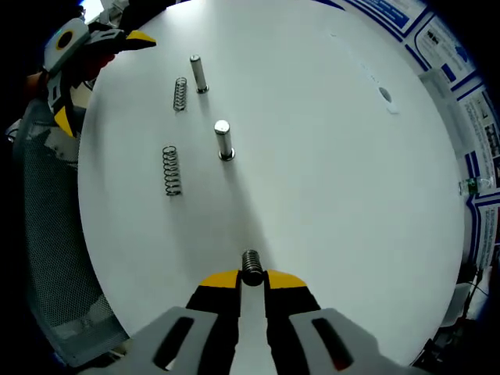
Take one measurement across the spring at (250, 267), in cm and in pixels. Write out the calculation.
True size ≈ 1.5 cm
Opposite edges: (242, 267), (262, 267)
Size in pixels = 262 - 242 = 20 px
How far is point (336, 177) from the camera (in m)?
0.178
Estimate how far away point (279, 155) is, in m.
0.175
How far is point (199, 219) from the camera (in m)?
0.159
